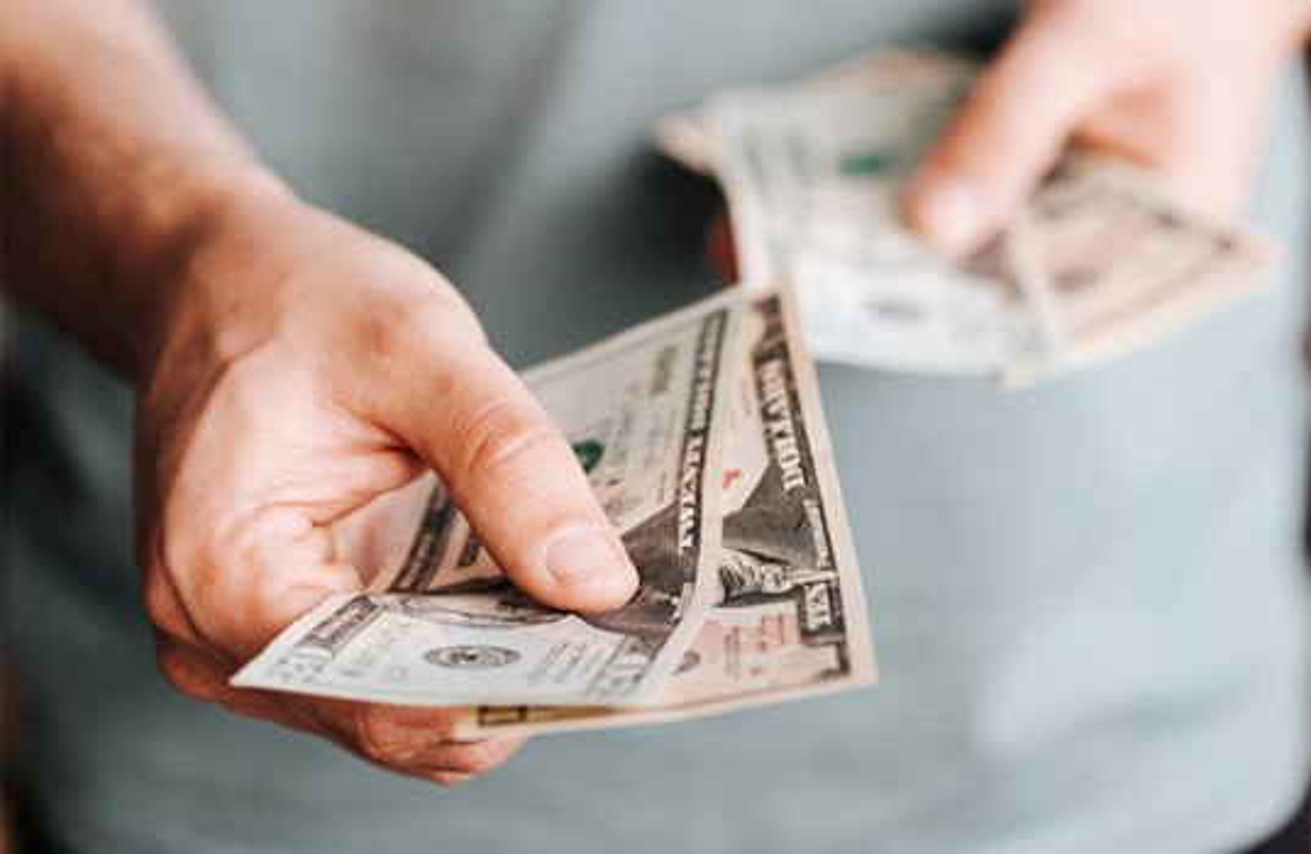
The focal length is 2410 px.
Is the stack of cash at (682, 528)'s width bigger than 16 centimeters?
No.
